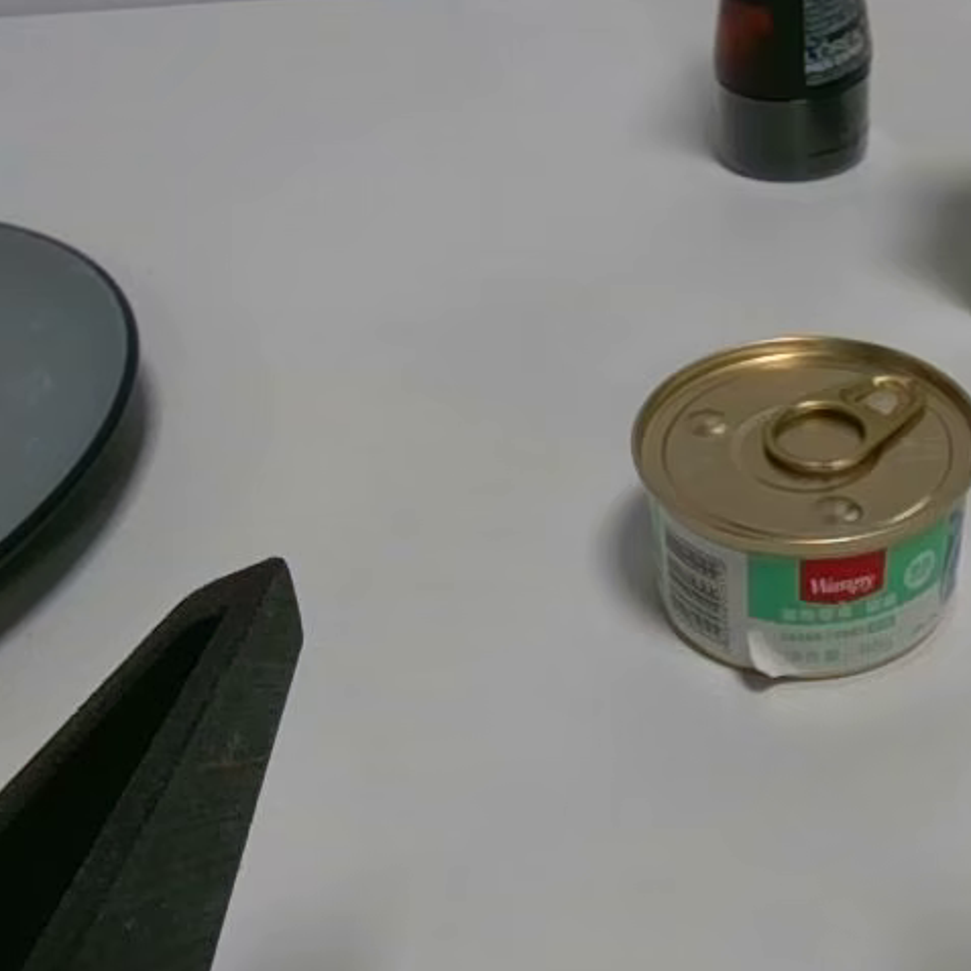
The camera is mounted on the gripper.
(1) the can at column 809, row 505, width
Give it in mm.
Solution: 62 mm.
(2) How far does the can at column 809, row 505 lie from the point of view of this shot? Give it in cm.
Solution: 26.3 cm.
